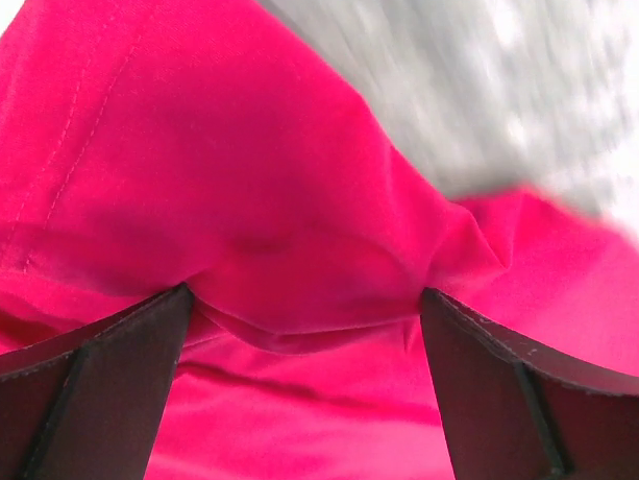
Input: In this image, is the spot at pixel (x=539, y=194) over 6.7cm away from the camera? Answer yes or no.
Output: yes
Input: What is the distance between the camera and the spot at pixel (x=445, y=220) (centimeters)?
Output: 14.4cm
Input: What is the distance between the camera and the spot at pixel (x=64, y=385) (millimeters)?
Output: 78mm
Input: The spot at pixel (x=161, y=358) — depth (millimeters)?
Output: 125mm
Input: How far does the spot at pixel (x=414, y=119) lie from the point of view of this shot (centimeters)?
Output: 13.4cm
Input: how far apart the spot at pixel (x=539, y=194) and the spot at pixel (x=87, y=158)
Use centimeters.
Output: 16.2cm
